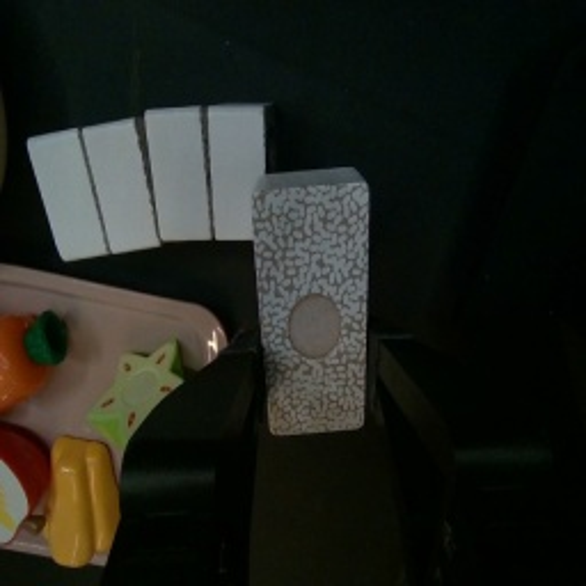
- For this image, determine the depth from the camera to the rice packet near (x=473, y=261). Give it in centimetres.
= No rice packet in this image
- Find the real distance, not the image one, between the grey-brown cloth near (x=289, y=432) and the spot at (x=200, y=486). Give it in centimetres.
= Not in frame
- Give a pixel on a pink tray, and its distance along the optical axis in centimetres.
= (x=104, y=321), 19.1 cm
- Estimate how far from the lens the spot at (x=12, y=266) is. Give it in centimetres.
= 17.9
